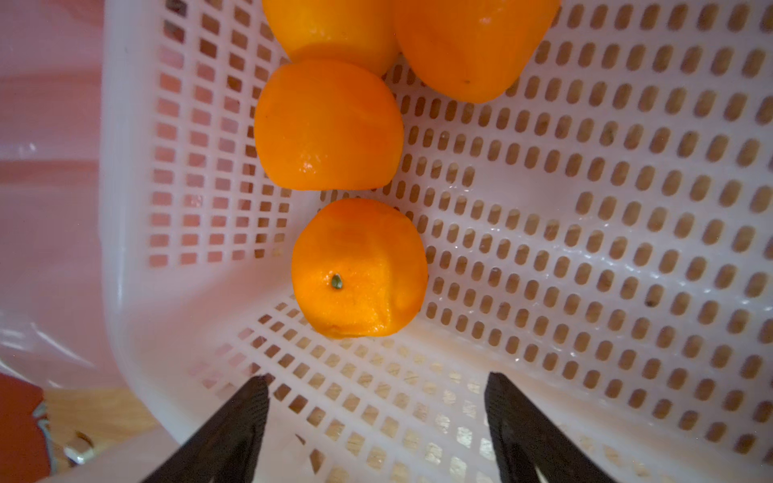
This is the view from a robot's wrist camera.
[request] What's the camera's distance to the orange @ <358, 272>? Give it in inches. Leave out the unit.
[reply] 5.1
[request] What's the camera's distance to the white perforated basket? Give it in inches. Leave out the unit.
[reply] 5.3
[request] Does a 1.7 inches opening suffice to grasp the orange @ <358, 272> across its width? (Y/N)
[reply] N.
